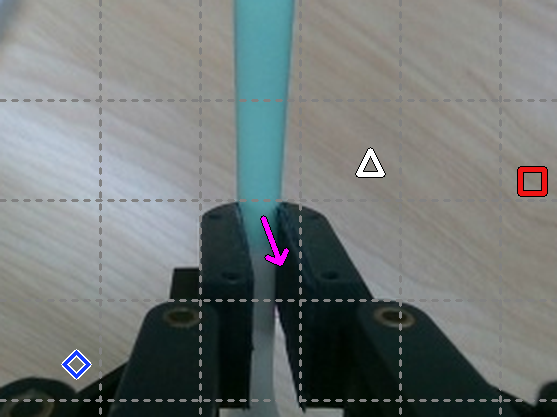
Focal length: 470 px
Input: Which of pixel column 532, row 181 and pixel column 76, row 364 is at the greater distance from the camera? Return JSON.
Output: {"value": "pixel column 532, row 181"}
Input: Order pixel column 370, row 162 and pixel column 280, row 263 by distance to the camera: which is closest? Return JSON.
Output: {"value": "pixel column 280, row 263"}
